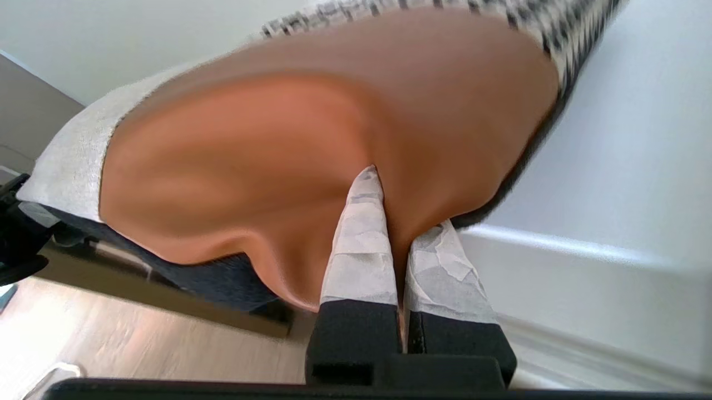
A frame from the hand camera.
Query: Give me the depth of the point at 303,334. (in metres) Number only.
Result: 0.951
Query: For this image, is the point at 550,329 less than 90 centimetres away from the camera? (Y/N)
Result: Y
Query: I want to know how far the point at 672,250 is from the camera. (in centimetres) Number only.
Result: 24.3
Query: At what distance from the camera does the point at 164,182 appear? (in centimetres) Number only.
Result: 17.3
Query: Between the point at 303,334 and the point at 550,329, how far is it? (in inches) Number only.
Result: 23.3
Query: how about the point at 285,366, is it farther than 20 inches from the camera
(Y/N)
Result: Y
